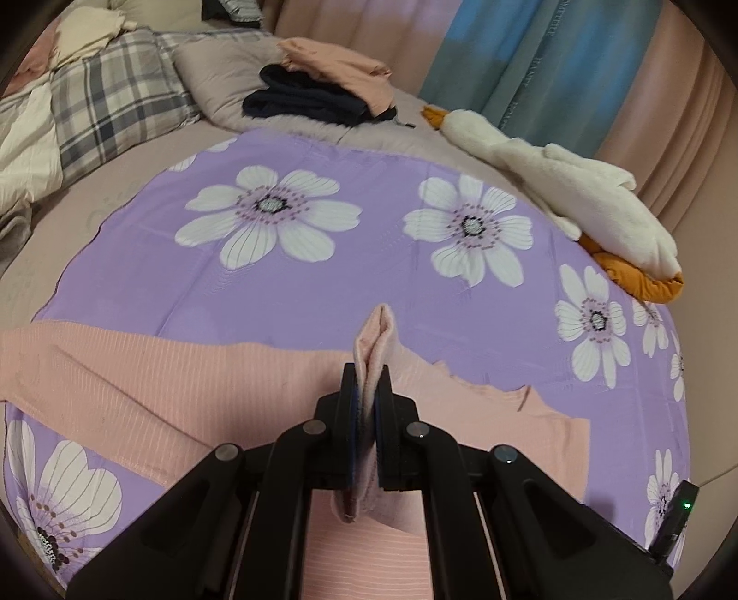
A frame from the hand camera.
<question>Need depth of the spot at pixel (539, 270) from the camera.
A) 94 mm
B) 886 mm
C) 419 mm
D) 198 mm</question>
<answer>C</answer>
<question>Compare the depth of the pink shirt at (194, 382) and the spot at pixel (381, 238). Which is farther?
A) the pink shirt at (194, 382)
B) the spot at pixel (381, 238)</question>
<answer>B</answer>
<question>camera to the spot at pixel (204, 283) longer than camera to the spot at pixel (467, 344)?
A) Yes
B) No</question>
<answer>B</answer>
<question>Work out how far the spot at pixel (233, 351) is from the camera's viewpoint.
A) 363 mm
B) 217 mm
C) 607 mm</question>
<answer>B</answer>
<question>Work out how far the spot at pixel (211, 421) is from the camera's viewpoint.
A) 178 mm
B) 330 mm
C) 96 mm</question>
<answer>A</answer>
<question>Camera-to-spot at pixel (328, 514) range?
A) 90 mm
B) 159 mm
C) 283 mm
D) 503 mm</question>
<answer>B</answer>
